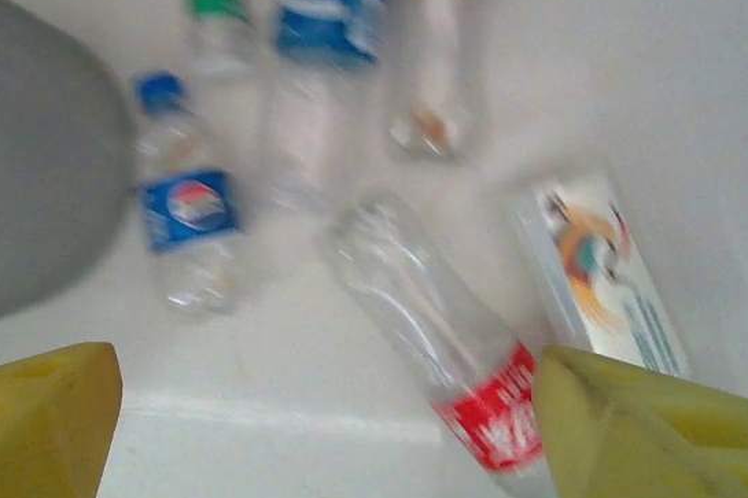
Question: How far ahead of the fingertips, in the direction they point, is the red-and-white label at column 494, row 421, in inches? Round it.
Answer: 5 in

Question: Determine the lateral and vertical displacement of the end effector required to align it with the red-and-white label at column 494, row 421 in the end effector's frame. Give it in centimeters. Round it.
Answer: Right 9 cm / down 17 cm

